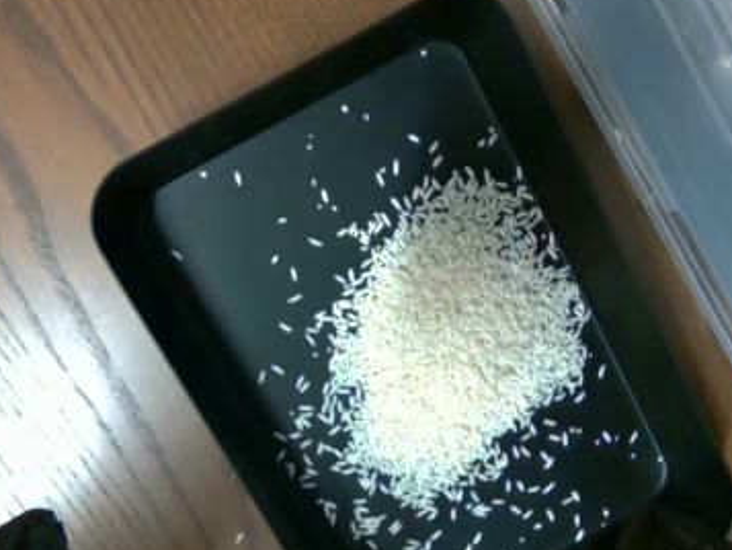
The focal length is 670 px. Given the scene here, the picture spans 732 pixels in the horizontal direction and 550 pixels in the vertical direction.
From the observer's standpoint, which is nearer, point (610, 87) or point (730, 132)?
point (730, 132)

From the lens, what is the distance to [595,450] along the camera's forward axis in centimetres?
32.9

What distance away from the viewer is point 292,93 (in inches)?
11.11

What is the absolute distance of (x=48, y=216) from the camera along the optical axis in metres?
0.291

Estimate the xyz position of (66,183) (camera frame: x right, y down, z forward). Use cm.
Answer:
(-13.2, -4.0, 29.1)

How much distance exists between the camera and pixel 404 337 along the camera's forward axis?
31.1cm

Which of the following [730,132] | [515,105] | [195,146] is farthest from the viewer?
[515,105]

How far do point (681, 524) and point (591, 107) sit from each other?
267 mm

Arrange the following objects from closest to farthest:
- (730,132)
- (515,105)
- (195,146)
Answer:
(730,132)
(195,146)
(515,105)

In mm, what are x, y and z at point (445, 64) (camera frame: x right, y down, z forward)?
(36, -95, 307)

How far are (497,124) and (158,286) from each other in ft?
0.558

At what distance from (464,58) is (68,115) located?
0.581ft

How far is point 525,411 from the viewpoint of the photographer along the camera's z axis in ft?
1.056

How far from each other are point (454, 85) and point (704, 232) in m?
0.135

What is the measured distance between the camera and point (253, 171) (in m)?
0.298

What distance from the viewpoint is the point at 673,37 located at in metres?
0.248

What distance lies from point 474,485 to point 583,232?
13.0 centimetres

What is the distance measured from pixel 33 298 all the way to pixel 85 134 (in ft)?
0.251

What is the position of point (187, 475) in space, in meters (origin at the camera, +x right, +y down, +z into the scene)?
(-0.084, 0.094, 0.306)

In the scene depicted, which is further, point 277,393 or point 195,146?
point 277,393

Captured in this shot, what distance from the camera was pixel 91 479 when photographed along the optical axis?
0.986 ft

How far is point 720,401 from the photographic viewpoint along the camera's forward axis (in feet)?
1.108
